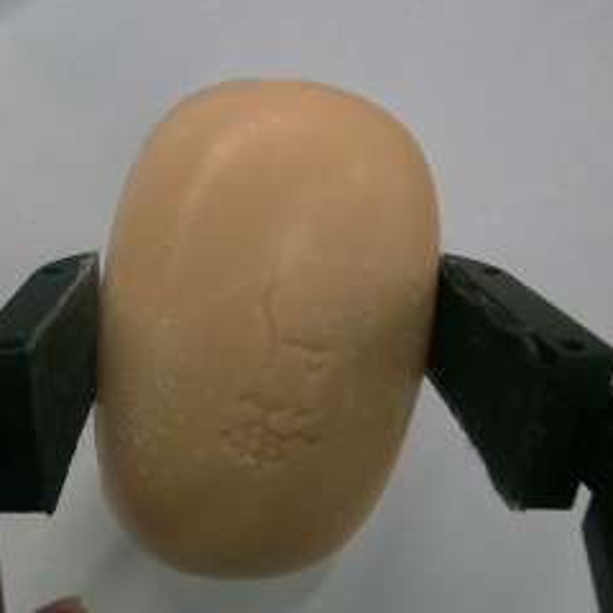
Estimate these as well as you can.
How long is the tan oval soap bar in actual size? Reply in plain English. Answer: That's around 0.083 m.
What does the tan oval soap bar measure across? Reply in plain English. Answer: Around 0.055 m across.
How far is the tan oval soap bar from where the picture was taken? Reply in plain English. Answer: About 0.082 m from the camera.
